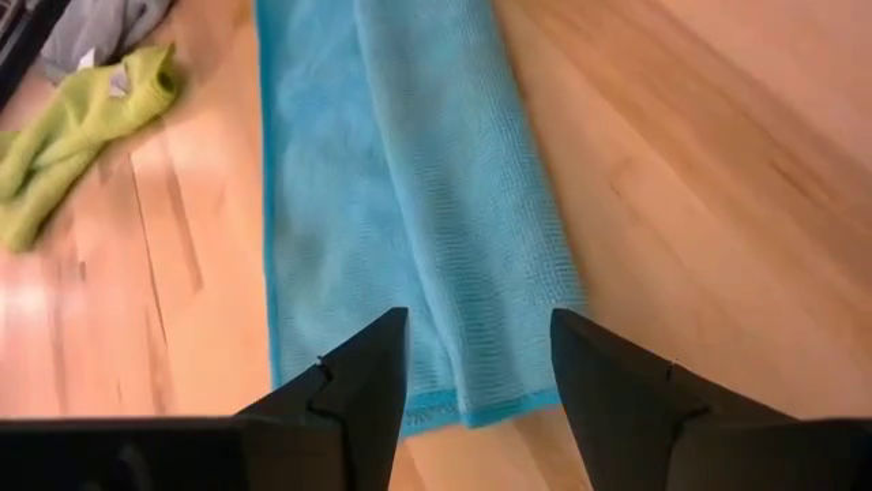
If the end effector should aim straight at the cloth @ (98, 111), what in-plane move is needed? 274 mm left; 41 mm up
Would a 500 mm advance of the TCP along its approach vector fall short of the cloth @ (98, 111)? No
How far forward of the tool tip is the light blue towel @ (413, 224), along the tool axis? 68 mm
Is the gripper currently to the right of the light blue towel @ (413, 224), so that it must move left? Yes
